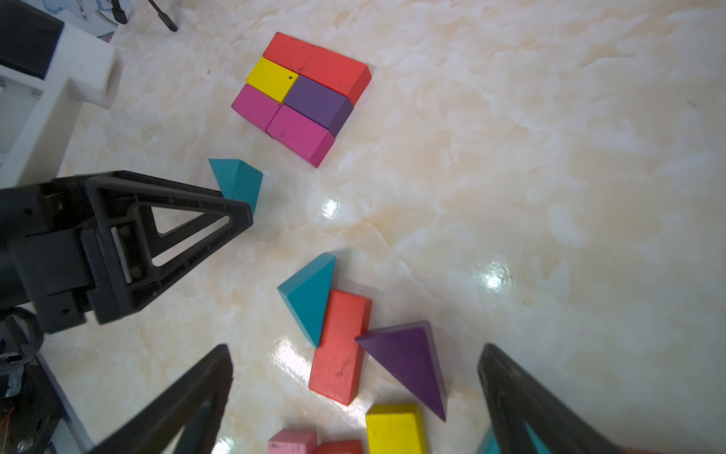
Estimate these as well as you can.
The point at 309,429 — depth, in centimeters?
17.1 cm
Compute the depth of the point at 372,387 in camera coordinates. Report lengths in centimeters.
16.4 cm
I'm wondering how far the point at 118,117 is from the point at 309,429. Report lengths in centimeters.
45.6 cm
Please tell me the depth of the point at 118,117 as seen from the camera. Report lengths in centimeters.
36.7 cm
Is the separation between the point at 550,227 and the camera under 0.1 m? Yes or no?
No
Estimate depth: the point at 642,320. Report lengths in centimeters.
12.8 cm
